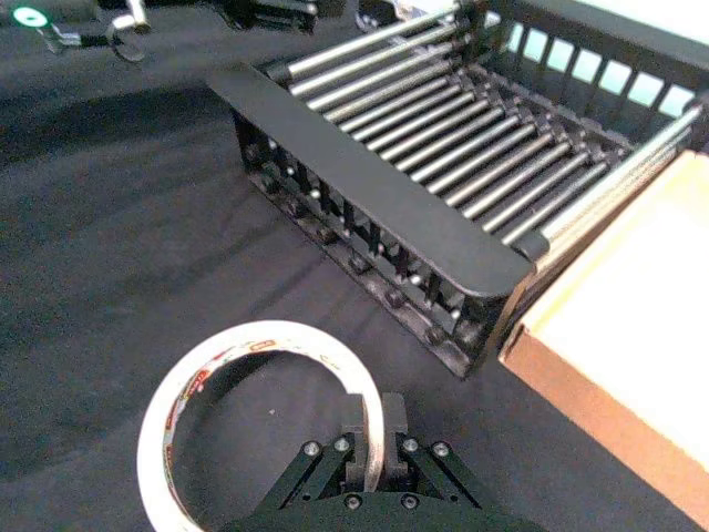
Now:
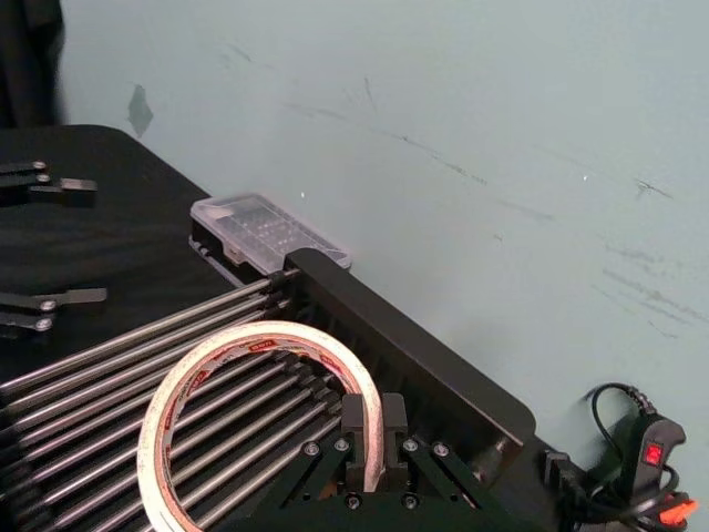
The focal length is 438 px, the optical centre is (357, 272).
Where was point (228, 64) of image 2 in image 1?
out of view
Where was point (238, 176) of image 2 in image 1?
out of view
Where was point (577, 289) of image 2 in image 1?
out of view
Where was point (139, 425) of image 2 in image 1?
[367, 134]
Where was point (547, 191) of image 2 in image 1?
out of view
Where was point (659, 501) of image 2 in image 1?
out of view
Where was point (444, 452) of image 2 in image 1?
on the gripper
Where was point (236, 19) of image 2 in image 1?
out of view
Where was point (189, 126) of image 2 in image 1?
out of view
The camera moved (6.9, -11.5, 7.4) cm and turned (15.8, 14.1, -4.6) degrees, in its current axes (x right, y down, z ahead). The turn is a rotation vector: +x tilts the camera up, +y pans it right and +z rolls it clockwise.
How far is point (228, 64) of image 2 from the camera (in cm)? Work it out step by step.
In image 1: out of view, so can't triangulate
Depth by eye ≈ 48.9 cm
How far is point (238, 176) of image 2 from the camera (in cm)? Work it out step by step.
In image 1: out of view, so can't triangulate
Depth by eye ≈ 53.7 cm
